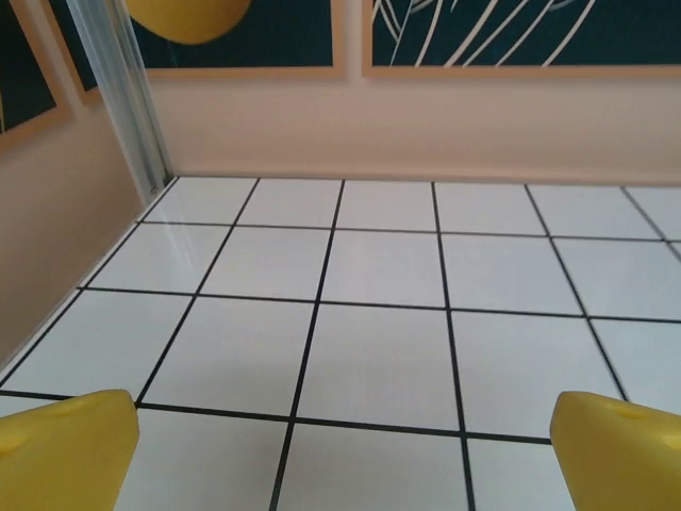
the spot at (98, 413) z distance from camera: 8 cm
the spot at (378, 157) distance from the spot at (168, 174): 27 cm
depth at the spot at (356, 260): 37 cm
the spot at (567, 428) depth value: 9 cm
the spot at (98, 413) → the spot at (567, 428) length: 10 cm
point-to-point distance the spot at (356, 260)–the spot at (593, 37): 32 cm
